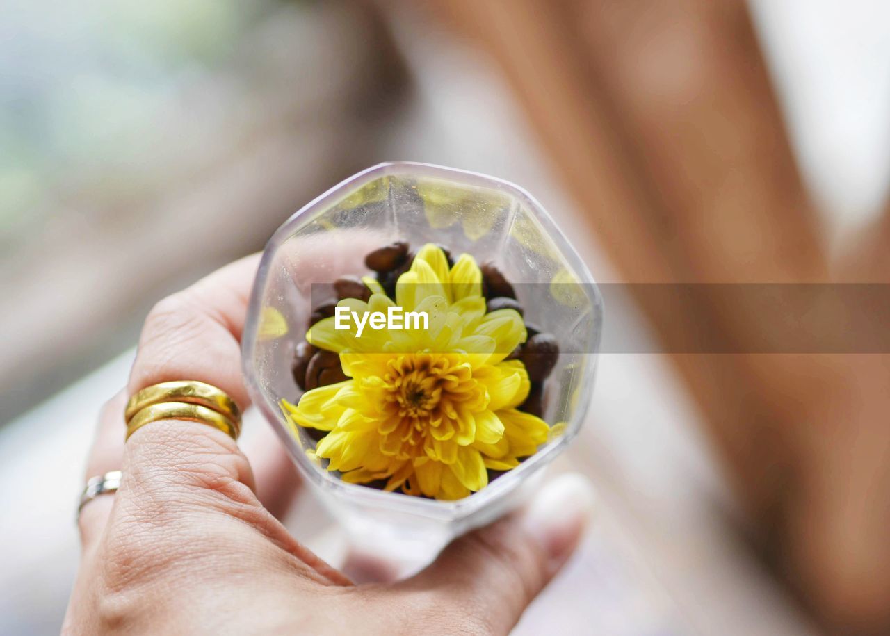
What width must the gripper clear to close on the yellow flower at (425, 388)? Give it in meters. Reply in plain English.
The real width of the yellow flower at (425, 388) is roughly 0.043 m.
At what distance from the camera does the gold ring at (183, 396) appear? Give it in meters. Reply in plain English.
Measured from the camera, the gold ring at (183, 396) is 0.189 m away.
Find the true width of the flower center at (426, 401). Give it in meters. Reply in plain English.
A grasp on the flower center at (426, 401) requires a jaw opening of about 0.020 m.
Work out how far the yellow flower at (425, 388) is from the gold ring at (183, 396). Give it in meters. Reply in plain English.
The estimated distance from the gold ring at (183, 396) to the yellow flower at (425, 388) is 0.058 m.
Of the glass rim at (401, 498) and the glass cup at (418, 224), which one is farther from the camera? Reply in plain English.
In terms of distance to the camera, between the glass cup at (418, 224) and the glass rim at (401, 498) the larger belongs to the glass cup.
